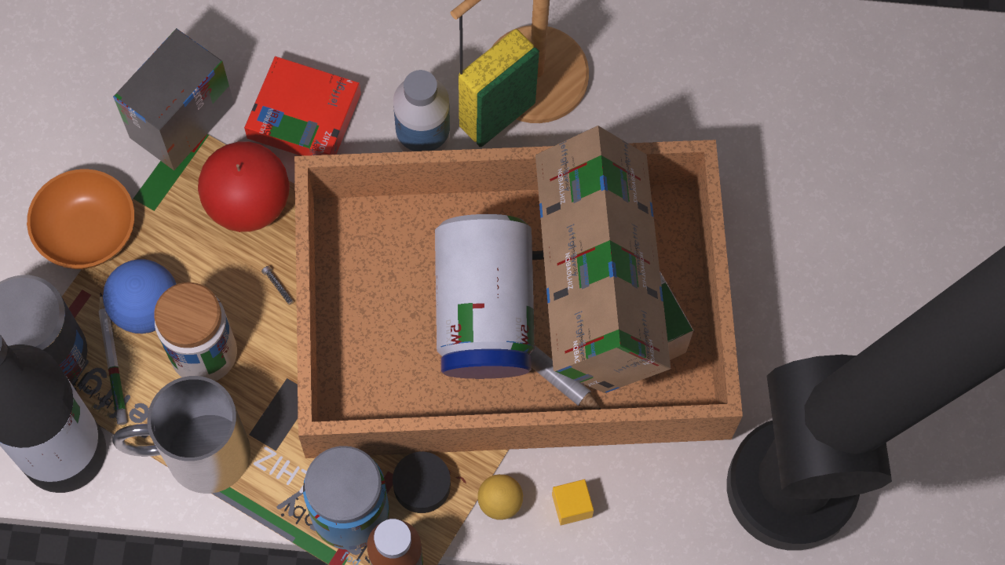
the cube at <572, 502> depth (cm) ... 166
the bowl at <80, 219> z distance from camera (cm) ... 177
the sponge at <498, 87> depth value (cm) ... 168
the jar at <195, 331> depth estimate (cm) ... 161
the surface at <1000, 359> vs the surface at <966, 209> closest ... surface at <1000, 359>
